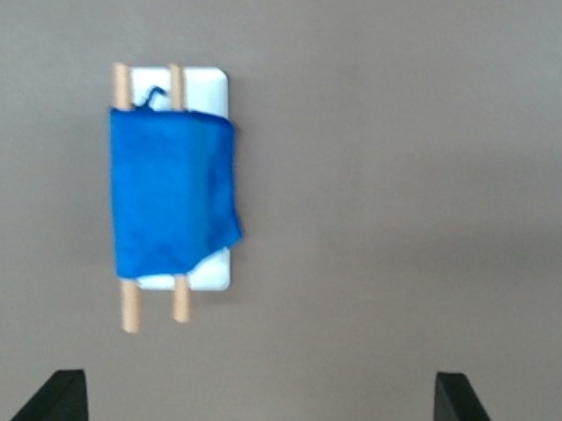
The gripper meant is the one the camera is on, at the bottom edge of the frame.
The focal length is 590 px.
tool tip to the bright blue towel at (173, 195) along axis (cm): 36.8
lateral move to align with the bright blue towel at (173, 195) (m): left by 0.102
